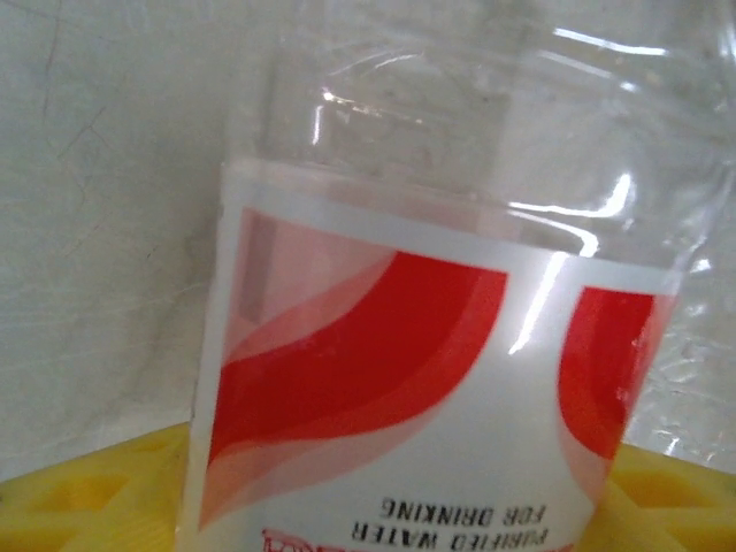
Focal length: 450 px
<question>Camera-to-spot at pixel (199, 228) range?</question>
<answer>~0.094 m.</answer>
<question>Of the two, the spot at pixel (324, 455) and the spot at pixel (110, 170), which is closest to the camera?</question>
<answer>The spot at pixel (324, 455).</answer>
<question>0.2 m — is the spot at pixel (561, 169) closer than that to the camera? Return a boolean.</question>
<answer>True</answer>
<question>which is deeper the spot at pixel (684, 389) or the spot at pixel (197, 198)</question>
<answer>The spot at pixel (684, 389).</answer>
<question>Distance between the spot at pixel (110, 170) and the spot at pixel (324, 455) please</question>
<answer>~0.074 m.</answer>
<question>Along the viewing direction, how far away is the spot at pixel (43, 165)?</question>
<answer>~0.085 m.</answer>
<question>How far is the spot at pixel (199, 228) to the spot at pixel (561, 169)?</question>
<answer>~0.083 m.</answer>
